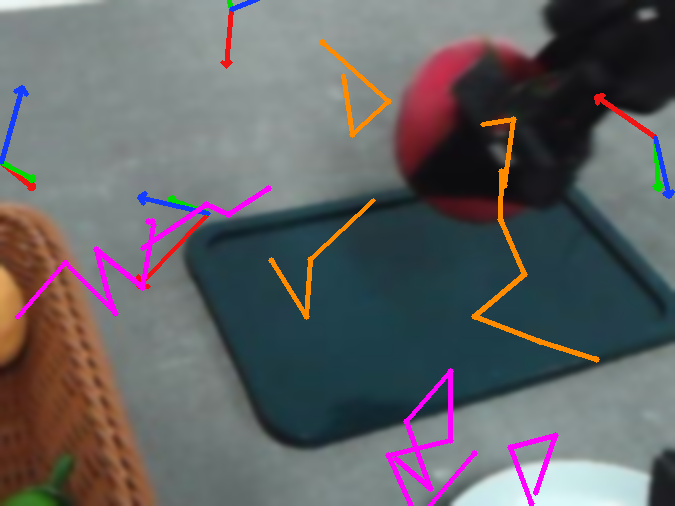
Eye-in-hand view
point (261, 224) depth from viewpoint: 22.3 in
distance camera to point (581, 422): 19.5 in
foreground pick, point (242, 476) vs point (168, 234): point (242, 476)
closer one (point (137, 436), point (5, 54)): point (137, 436)
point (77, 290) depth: 16.9 in
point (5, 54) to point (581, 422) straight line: 18.5 in
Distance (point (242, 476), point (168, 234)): 6.8 in
